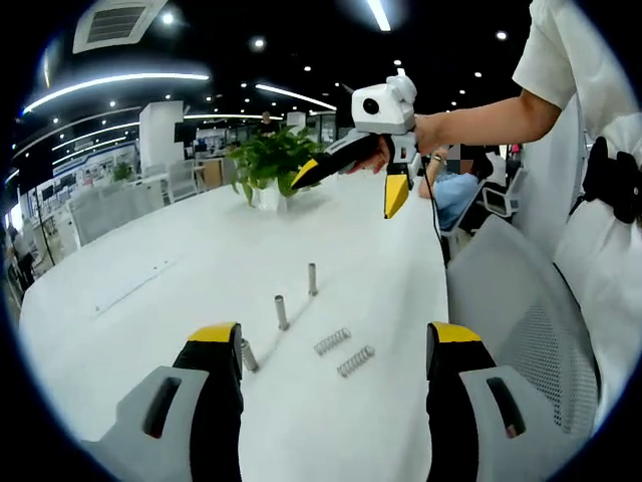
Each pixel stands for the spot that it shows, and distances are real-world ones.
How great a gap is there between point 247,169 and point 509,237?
0.763 m

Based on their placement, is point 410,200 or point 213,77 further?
point 213,77

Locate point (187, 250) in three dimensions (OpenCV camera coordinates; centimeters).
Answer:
(-37.6, 4.2, 46.8)

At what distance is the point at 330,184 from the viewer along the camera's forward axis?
1190 mm

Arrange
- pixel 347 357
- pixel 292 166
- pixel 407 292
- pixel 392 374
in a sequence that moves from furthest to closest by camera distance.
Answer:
pixel 292 166
pixel 407 292
pixel 347 357
pixel 392 374

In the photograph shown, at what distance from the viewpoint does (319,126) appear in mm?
5179

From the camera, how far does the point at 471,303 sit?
29.6 cm

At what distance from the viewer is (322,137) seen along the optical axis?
5.226 metres

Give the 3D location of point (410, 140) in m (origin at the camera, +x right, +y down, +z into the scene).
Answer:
(0.101, -0.118, 0.234)

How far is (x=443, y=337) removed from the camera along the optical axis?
0.083m

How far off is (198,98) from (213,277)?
6.258 meters

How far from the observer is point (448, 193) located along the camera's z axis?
0.929 meters

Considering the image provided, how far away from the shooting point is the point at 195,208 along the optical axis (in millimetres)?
793

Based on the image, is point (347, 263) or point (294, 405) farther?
point (347, 263)

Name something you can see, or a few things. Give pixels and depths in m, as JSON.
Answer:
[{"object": "pins", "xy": [282, 312], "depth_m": 0.268}]

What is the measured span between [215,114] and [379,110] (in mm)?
6437

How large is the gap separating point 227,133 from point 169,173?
374.4 centimetres

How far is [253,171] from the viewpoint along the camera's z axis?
0.655 m
